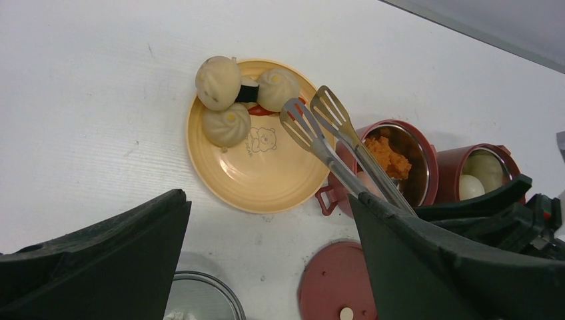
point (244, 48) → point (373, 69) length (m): 0.217
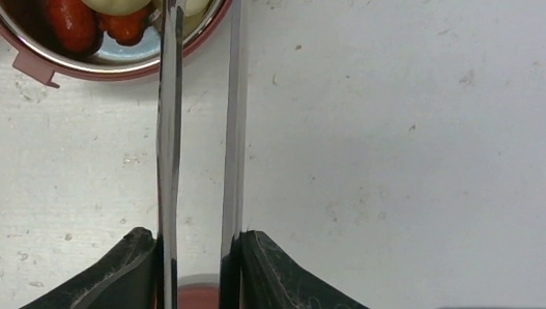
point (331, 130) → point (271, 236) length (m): 0.092
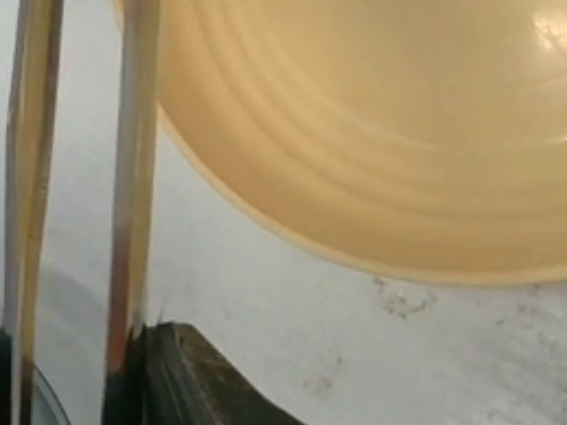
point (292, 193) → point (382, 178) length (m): 0.022
